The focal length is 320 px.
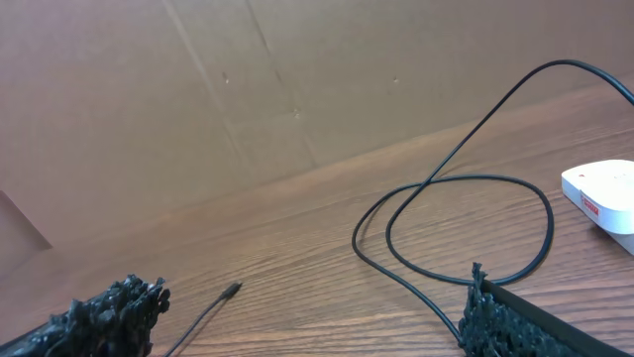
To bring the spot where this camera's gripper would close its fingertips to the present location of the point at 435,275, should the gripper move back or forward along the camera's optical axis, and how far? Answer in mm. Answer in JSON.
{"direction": "forward", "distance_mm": 219}

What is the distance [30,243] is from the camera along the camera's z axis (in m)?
0.918

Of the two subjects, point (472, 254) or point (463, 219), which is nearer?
point (472, 254)

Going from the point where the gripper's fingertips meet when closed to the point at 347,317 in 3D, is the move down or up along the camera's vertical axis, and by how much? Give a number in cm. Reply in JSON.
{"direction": "down", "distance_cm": 10.3}

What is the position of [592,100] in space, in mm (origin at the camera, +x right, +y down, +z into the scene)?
(416, -114, 475)

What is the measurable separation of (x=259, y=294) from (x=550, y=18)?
0.586 meters

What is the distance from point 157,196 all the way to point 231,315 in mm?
485

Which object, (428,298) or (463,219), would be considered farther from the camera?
(463,219)

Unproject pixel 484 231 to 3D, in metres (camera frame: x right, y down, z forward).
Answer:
(0.181, 0.058, 0.339)

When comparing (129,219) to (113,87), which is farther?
(129,219)

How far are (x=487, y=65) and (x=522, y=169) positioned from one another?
219mm

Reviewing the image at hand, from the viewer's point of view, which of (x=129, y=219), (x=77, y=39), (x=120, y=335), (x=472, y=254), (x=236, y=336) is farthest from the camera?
(x=129, y=219)

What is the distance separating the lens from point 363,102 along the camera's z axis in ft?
1.934

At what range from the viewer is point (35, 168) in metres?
0.775

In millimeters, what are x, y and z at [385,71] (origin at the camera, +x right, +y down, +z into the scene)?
(125, -183, 559)

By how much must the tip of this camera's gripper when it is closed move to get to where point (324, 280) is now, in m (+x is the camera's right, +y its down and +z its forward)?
(0.012, 0.084, 0.276)

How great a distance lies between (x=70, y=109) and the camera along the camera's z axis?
0.684m

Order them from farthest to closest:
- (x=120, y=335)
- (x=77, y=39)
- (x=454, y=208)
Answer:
1. (x=77, y=39)
2. (x=454, y=208)
3. (x=120, y=335)

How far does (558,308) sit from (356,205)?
27.4cm

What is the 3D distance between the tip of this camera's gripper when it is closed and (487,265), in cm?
26.8

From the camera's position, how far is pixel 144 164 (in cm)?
72.2

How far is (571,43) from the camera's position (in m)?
0.500

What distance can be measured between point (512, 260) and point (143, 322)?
313mm

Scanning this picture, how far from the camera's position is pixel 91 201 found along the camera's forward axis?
79.8cm

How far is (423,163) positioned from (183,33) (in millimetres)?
479

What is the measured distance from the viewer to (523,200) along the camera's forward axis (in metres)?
0.355

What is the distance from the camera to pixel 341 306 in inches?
12.86
